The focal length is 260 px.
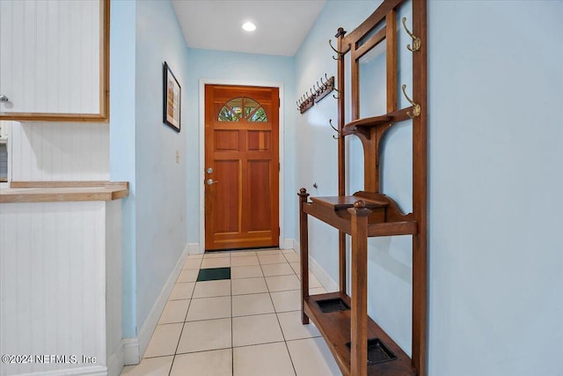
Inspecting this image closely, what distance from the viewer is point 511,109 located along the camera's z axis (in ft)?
2.51

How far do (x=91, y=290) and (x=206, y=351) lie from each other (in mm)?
711

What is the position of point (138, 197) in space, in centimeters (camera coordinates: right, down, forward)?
(-82, 6, 149)

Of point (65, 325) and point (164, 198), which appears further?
point (164, 198)

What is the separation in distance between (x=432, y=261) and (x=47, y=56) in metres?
2.17

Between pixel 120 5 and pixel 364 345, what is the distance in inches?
80.3

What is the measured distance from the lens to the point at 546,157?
2.23ft

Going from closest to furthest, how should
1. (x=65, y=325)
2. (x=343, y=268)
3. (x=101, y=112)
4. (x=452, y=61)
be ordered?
(x=452, y=61) < (x=65, y=325) < (x=101, y=112) < (x=343, y=268)

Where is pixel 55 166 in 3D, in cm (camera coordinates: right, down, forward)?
(-144, -14, 166)

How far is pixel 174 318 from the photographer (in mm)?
1846

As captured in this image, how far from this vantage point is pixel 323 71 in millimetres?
2322

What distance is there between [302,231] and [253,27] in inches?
87.4

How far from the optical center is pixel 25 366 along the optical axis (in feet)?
3.84

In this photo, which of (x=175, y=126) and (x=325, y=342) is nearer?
(x=325, y=342)

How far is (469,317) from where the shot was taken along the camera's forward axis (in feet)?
2.96

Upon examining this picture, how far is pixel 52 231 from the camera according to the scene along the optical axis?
1.20 meters

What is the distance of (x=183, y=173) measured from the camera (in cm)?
306

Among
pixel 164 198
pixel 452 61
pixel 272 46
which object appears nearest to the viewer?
pixel 452 61

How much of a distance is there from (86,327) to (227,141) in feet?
8.25

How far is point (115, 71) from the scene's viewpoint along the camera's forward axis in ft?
4.64

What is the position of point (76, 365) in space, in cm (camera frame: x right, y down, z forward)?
(-96, 83, 121)

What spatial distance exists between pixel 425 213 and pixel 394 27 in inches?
35.4

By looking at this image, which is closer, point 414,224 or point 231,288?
point 414,224
